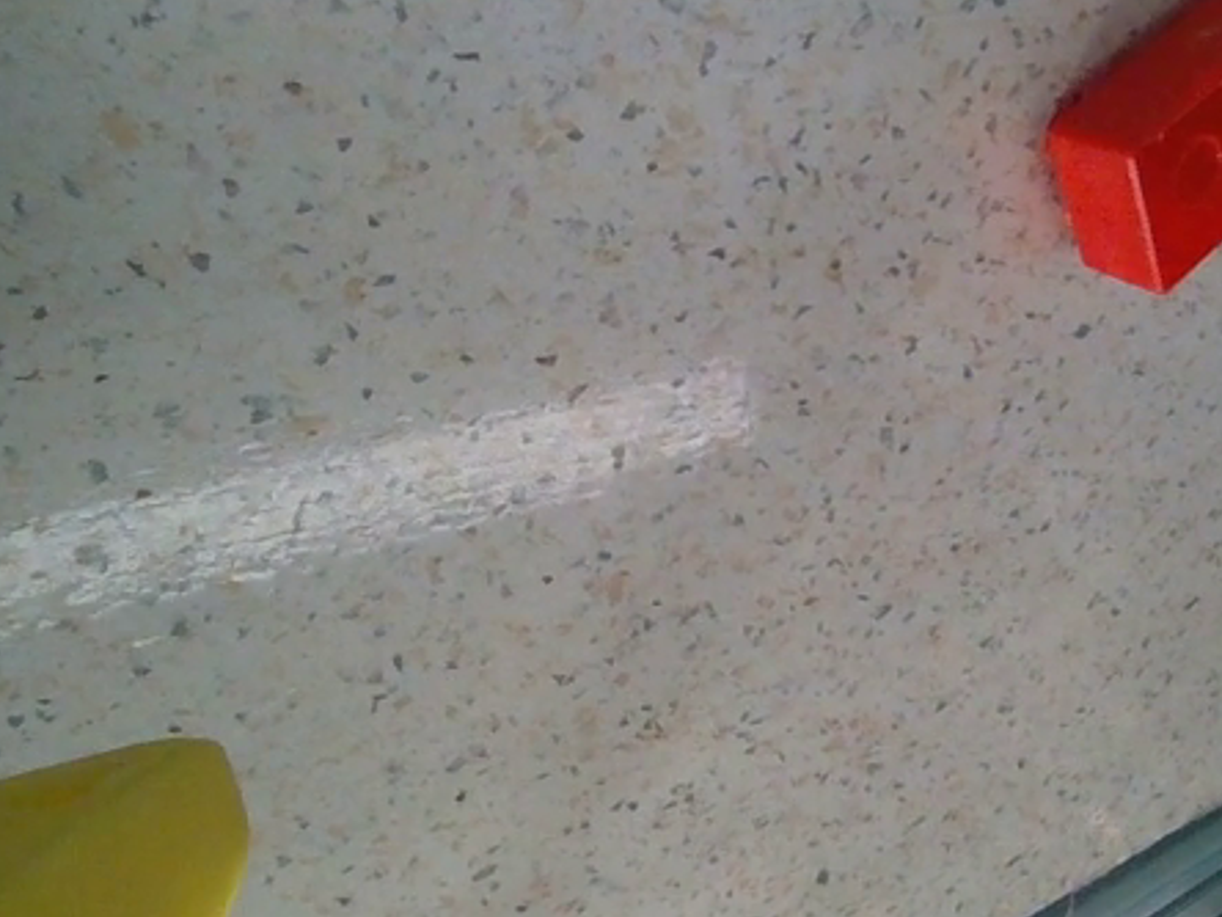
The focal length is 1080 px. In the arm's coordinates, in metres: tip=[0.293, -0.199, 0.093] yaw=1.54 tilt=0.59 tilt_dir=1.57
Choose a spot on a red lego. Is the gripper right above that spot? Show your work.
Red lego: pixel (1209, 114)
Where the gripper would land: (457, 446)
Gap right in the picture ≈ 0.126 m
Gap up in the picture ≈ 0.037 m
Picture right, in the arm's axes = (cos(yaw), sin(yaw)) = (cos(1.54), sin(1.54)) = (0.031, 1.000)
Picture up, in the arm's axes = (-sin(yaw), cos(yaw)) = (-1.000, 0.031)
Move = gap right × picture right + gap up × picture up = 0.126 × (0.031, 1.000) + 0.037 × (-1.000, 0.031) = (-0.033, 0.127) m
Target = tip + move = (0.293, -0.199) + (-0.033, 0.127) = (0.260, -0.072) m
Distance to move = √((-0.033)² + 0.127²) = 0.131 m
Lined up (within 0.02 m)? 0.131 ≥ 0.02, so no
